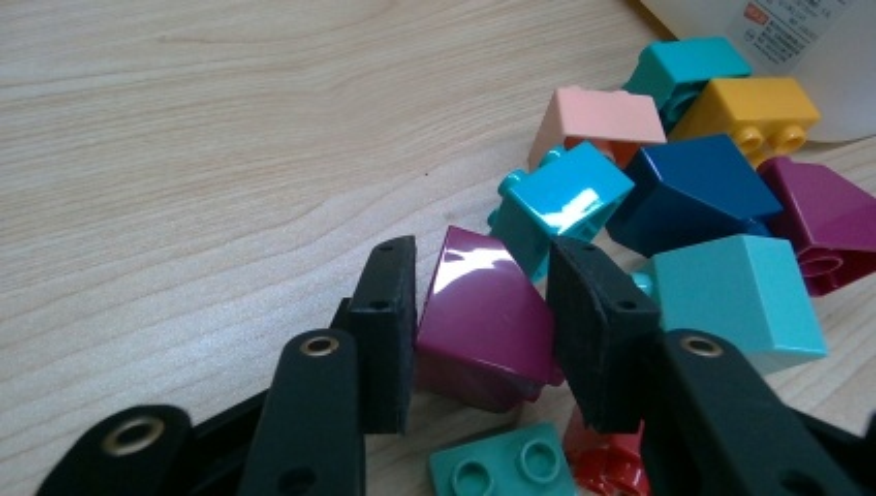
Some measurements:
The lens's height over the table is 0.123 meters.
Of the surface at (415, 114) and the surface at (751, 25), the surface at (415, 114) is lower.
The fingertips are 0.022 meters off the table.
